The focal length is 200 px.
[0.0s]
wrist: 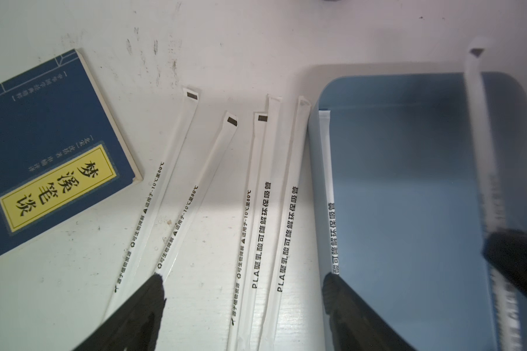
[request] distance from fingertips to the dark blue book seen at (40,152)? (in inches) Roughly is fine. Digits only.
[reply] 8
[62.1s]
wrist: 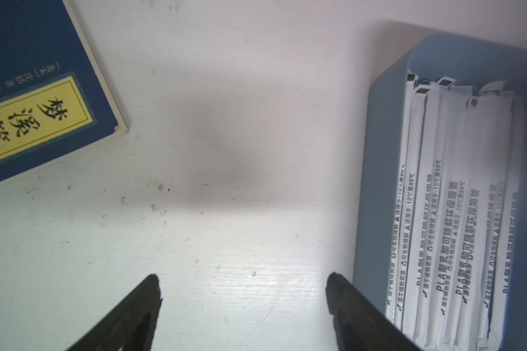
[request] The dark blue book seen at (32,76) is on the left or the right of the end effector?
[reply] left
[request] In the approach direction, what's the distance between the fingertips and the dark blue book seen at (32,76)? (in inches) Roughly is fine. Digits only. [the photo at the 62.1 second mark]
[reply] 3
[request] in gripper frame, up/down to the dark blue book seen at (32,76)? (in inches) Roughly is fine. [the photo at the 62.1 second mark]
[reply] up: 3
